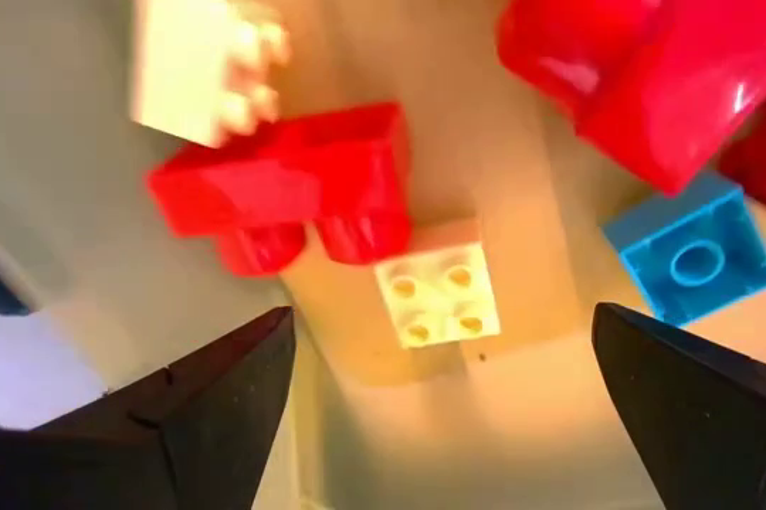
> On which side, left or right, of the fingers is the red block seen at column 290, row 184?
Left.
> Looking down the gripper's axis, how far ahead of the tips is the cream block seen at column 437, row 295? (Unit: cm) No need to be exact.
3 centimetres.
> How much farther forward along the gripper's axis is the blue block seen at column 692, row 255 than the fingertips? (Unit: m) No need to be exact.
0.02 metres.
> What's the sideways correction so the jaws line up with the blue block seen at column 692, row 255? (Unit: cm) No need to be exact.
7 centimetres to the right.
